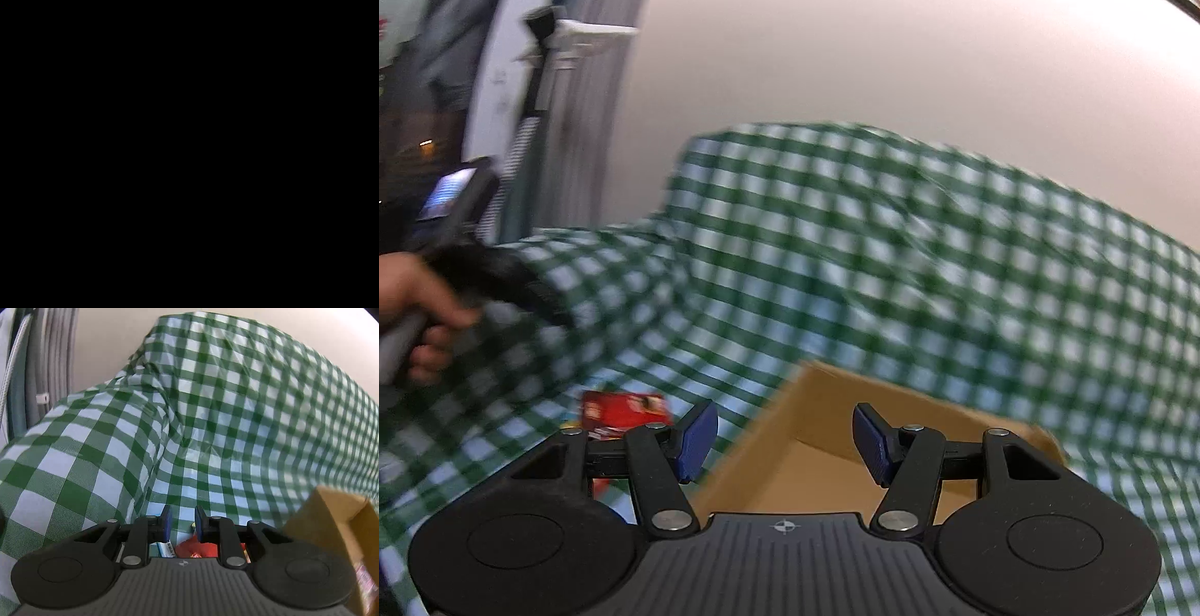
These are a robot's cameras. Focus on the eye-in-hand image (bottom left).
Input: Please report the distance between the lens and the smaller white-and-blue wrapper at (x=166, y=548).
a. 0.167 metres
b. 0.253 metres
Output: b. 0.253 metres
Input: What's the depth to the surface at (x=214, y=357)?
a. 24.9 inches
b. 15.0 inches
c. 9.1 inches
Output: b. 15.0 inches
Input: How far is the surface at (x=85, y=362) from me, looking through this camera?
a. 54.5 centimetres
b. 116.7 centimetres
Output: a. 54.5 centimetres
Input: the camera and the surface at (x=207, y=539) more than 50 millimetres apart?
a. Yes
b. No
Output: a. Yes
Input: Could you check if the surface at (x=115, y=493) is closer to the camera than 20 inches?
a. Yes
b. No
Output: a. Yes
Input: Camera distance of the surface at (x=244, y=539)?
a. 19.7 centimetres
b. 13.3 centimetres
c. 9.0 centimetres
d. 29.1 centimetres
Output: c. 9.0 centimetres
